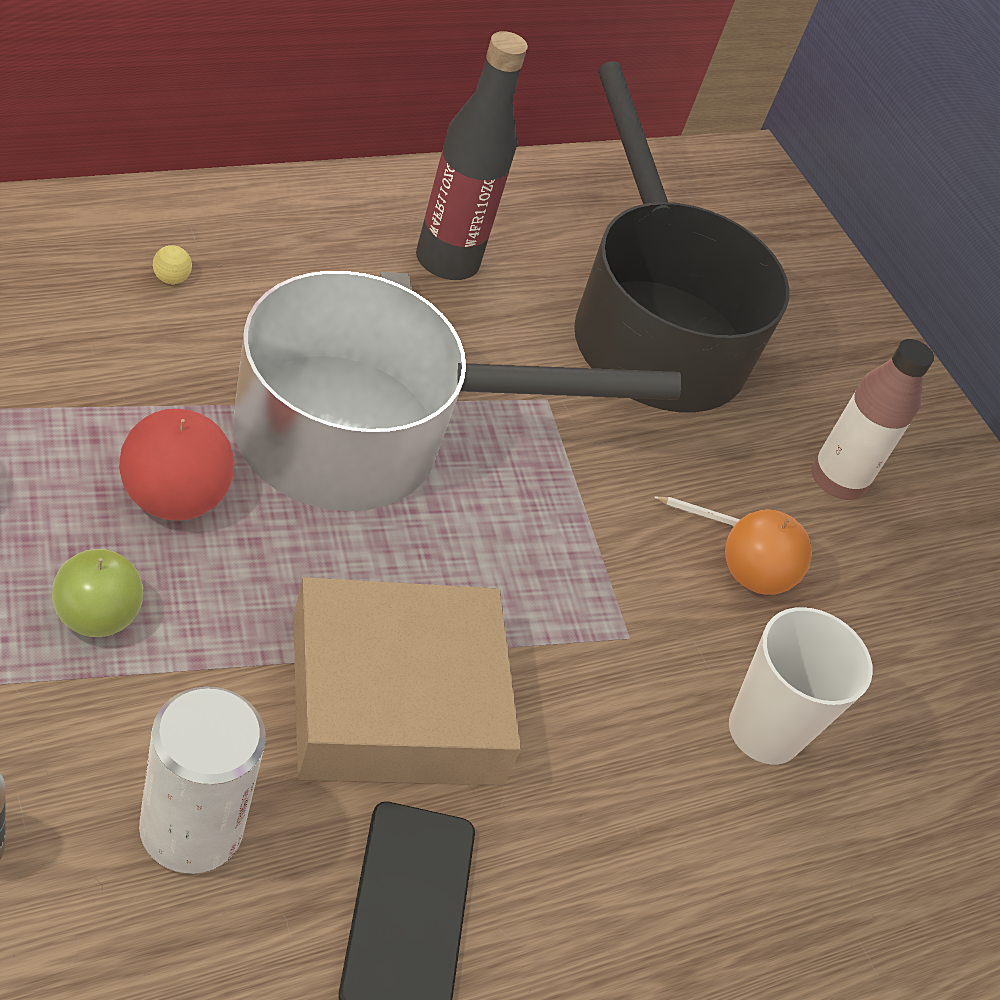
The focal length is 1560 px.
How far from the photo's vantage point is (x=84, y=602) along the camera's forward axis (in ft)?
3.411

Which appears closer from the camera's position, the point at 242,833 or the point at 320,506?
the point at 242,833

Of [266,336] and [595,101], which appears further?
[595,101]

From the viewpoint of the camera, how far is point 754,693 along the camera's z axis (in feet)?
3.625

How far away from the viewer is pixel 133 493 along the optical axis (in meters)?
1.122

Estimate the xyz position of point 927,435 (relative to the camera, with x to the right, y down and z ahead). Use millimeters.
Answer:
(390, -59, 1424)

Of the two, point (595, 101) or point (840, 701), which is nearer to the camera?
point (840, 701)

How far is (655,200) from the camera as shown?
1395 millimetres

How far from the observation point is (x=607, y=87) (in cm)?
145.7

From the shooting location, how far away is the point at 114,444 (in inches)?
46.91

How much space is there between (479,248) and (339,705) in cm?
51.3

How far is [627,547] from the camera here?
1250 millimetres

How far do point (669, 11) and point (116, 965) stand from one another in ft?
3.921

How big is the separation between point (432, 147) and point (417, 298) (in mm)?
544

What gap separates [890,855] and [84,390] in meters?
0.701

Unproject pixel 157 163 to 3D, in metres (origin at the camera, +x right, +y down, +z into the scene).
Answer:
(-0.350, -0.344, 1.598)

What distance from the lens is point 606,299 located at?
4.347ft
